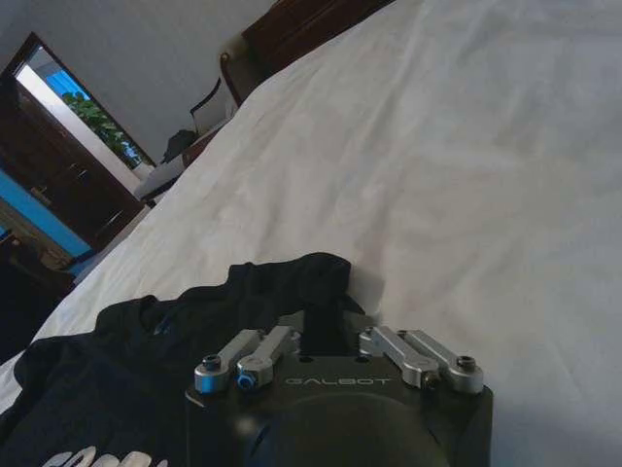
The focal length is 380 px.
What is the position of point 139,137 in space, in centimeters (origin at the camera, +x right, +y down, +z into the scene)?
(-184.2, -109.0, 417.2)

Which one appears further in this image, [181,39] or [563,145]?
[181,39]

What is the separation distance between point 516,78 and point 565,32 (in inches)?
2.87

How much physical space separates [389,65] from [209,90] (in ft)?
11.155

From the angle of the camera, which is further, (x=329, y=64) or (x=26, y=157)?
(x=26, y=157)

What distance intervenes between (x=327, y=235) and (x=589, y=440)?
0.258 meters

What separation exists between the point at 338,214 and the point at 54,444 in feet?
1.136

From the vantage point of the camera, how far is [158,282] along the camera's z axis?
0.519m

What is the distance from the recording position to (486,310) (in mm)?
199

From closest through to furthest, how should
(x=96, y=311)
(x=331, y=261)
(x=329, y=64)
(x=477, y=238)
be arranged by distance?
(x=477, y=238) → (x=331, y=261) → (x=96, y=311) → (x=329, y=64)

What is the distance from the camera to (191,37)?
3.359m

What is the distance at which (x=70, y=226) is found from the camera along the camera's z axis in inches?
167.86

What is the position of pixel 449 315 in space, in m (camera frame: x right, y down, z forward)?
(0.080, 0.044, 0.212)

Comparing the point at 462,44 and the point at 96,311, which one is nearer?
the point at 462,44

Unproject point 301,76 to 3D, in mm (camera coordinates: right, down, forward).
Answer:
(-14, -457, 1082)

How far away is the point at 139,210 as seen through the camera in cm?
488.0

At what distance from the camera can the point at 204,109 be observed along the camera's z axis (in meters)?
3.669

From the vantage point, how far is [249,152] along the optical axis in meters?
0.755

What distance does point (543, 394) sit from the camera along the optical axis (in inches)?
6.11

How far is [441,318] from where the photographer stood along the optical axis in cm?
21.3

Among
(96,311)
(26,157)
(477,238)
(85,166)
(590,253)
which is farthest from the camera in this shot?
(85,166)

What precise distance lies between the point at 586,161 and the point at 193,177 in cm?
85.2

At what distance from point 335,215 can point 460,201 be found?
0.449 feet
